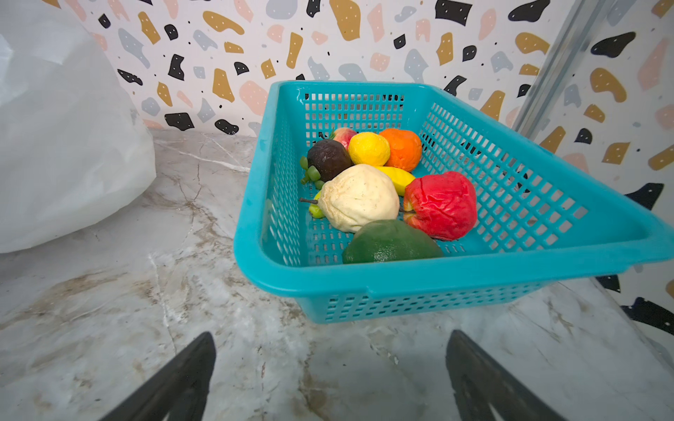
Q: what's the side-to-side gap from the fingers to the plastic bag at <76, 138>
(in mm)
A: 231 millimetres to the left
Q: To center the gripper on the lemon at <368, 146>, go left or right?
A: right
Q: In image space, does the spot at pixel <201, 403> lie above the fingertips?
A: no
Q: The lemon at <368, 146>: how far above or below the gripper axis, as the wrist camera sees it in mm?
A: 14 millimetres up
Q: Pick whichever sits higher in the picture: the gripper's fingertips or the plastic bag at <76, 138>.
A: the plastic bag at <76, 138>
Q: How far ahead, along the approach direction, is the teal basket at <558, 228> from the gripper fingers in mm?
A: about 103 millimetres
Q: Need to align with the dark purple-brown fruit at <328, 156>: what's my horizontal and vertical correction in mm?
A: 1 millimetre to the left, 5 millimetres up
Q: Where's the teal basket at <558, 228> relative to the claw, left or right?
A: right
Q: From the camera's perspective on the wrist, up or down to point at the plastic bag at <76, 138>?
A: up
